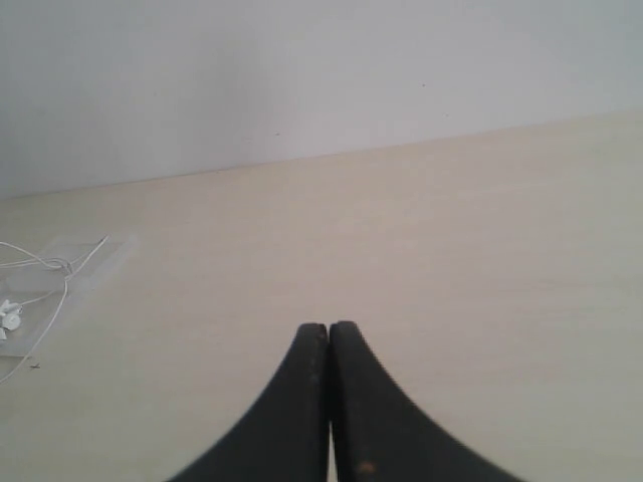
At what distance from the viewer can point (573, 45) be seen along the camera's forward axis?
63.7 centimetres

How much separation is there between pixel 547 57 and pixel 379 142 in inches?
9.46

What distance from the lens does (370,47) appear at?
2.127 feet

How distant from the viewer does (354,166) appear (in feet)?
2.236

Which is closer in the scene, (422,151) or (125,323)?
(125,323)

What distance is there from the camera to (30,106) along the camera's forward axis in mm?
719

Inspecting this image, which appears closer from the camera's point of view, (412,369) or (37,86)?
(412,369)

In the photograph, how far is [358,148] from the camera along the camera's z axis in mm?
727

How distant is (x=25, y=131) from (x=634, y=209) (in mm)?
791

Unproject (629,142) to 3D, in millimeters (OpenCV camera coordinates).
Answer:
(377, -96, 608)

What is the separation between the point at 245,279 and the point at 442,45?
1.305ft

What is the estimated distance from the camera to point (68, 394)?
393mm

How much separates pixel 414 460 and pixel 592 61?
715 mm

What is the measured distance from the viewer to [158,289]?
1.634 ft

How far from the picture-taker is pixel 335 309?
0.426 meters

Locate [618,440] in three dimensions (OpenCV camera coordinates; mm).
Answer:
(170, 125, 284)

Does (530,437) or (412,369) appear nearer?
(530,437)

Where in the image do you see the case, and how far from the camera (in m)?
(96, 264), 0.559 m
